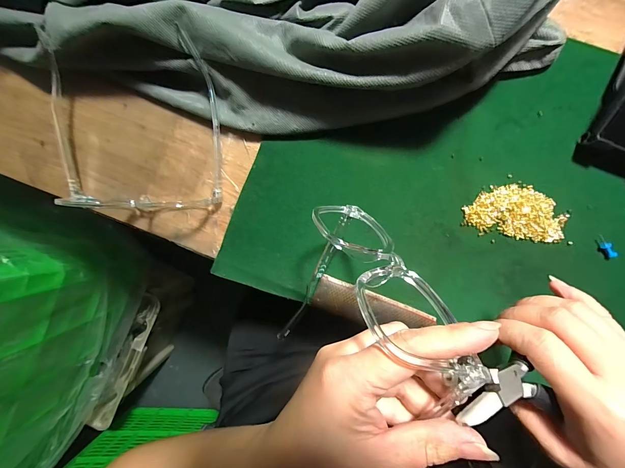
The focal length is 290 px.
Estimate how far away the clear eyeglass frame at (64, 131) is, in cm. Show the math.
Opposite edges: (179, 28), (179, 209)
True span ≈ 17.1 cm
Apparent span = 209 - 28 = 181 px
Distance from the camera = focal length * true span / apparent span = 290 * 17.1 / 181 = 27.4 cm
